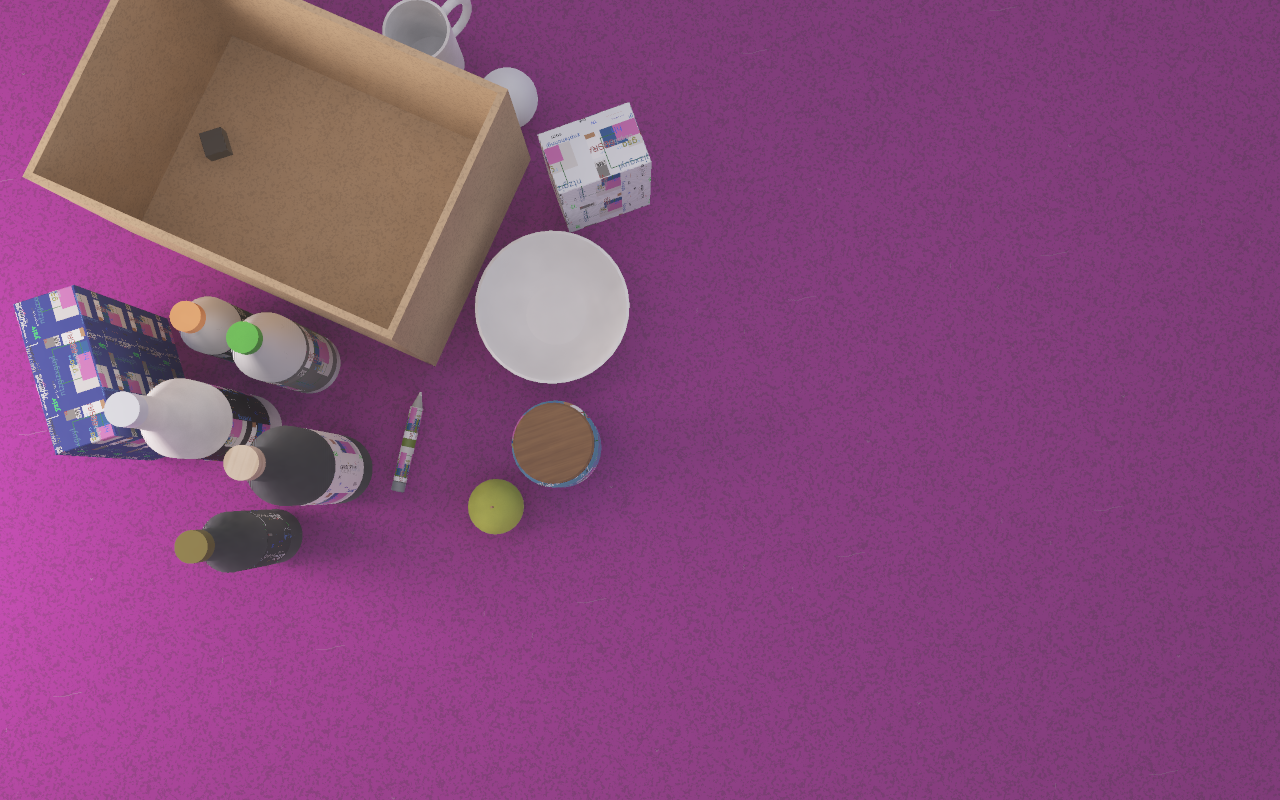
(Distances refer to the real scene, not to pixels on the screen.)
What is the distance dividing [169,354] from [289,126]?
0.29m

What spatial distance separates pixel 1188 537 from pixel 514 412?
762 millimetres

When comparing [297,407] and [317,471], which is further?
[297,407]

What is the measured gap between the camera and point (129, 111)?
44.61 inches

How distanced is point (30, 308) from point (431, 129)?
459mm

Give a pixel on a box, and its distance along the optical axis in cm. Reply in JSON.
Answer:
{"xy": [93, 366], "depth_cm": 102.6}

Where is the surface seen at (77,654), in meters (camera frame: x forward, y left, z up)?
(1.208, 0.618, -0.280)

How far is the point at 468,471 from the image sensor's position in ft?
4.02

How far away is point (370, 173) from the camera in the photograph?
124.9 centimetres

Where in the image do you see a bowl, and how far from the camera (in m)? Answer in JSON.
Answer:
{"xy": [552, 307], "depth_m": 1.235}

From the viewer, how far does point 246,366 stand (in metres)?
1.07

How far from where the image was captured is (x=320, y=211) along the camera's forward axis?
124.5cm

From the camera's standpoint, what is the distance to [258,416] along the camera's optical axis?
3.788 ft

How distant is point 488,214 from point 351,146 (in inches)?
8.14

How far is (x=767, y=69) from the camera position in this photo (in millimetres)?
1262

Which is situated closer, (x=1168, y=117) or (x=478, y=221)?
(x=478, y=221)

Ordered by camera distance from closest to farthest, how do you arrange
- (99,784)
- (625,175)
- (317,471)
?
(317,471) → (625,175) → (99,784)

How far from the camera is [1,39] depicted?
126.4 centimetres

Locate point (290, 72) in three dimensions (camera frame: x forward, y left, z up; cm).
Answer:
(125.8, 40.0, 37.5)
